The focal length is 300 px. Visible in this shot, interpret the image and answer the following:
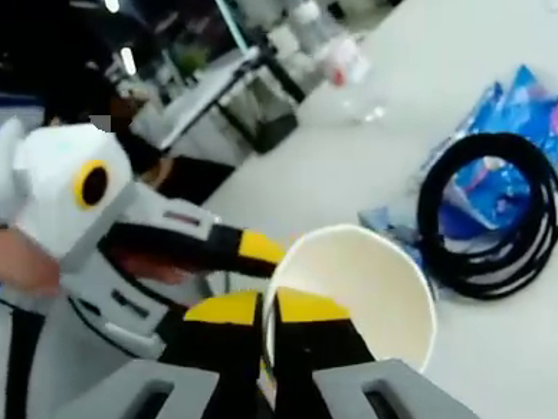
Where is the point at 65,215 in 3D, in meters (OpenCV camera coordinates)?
(-0.102, 0.007, 0.122)

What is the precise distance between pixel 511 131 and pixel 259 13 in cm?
451.4

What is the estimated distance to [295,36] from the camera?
169.2 centimetres

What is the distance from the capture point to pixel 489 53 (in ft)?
0.94

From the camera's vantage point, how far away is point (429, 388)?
0.185 feet

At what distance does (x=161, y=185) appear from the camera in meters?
1.47

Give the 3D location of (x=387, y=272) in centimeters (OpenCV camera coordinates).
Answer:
(4.5, 2.7, 12.0)

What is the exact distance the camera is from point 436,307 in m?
0.18

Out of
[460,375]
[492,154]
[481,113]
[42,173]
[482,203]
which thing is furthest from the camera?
[481,113]

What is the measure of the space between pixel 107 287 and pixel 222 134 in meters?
1.62

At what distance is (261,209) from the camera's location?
1.397 ft

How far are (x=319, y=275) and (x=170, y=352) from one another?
0.214ft

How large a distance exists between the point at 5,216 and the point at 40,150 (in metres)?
0.04

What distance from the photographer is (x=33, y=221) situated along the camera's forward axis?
0.391 feet

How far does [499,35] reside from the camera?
11.37 inches

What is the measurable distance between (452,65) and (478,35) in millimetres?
83

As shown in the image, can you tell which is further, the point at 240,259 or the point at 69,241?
the point at 240,259

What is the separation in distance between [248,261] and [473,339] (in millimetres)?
155

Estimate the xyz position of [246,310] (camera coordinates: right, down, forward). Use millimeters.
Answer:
(-10, 32, 93)

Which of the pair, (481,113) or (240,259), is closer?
(240,259)

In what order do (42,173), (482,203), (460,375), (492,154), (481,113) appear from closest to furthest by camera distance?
1. (42,173)
2. (460,375)
3. (492,154)
4. (482,203)
5. (481,113)

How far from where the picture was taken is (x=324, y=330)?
0.266 ft

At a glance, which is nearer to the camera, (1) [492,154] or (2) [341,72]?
(1) [492,154]
